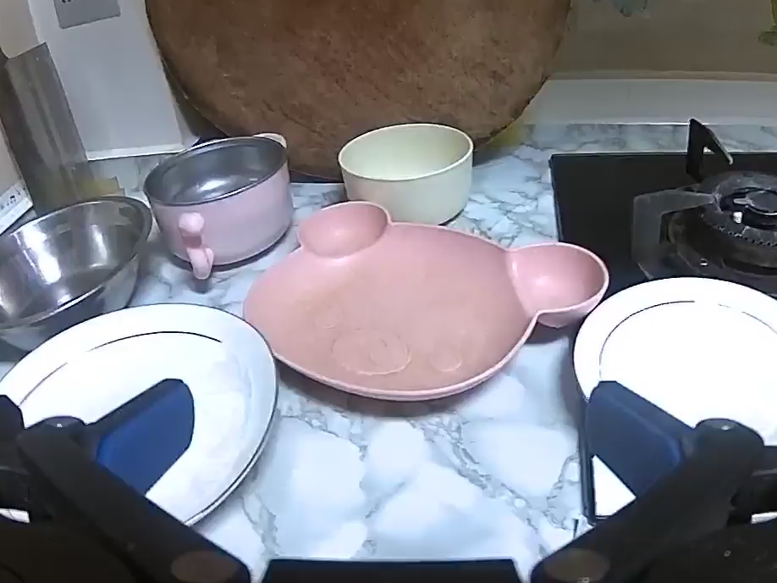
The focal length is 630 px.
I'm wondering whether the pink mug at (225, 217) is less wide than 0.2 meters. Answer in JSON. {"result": true}
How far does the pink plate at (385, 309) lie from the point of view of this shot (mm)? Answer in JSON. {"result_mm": 433}
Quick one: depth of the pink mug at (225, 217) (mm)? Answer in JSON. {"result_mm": 468}
